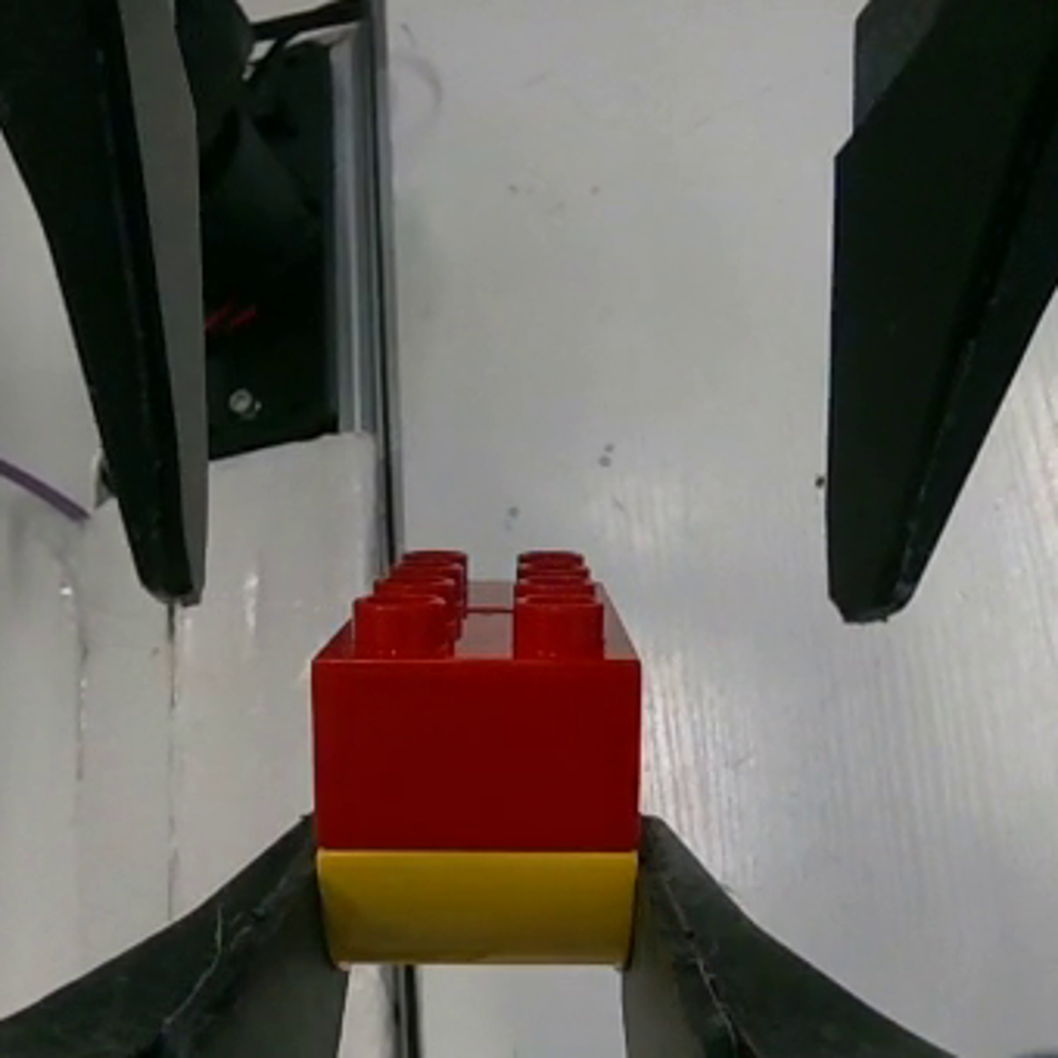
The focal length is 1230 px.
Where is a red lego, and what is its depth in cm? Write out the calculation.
Pixel: (474, 704)
Endpoints: (312, 703), (639, 703)
Size in the image = 639 − 312 = 327 px
True size ≈ 3.1 cm
Distance from the camera = focal length × true size ÷ size in the image = 1230 × 3.1 ÷ 327 = 11.7 cm
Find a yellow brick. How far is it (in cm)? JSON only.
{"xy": [396, 907], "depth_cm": 12.3}
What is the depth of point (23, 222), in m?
0.613
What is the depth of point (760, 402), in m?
0.435
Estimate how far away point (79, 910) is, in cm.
48.8
